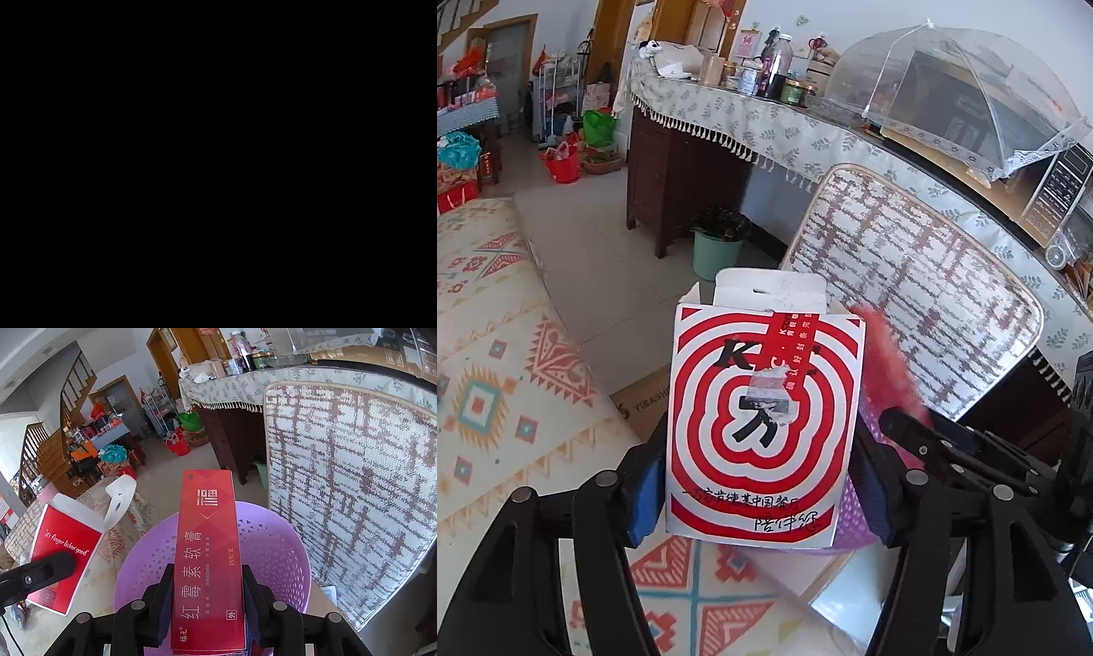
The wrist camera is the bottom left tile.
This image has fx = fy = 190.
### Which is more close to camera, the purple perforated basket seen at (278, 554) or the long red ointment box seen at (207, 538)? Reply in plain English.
Checking the purple perforated basket seen at (278, 554) against the long red ointment box seen at (207, 538), the one with less depth is the long red ointment box.

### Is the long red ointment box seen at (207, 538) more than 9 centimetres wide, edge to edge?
no

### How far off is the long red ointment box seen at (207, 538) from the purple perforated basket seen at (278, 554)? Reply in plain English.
The estimated distance from the long red ointment box seen at (207, 538) to the purple perforated basket seen at (278, 554) is 153 millimetres.

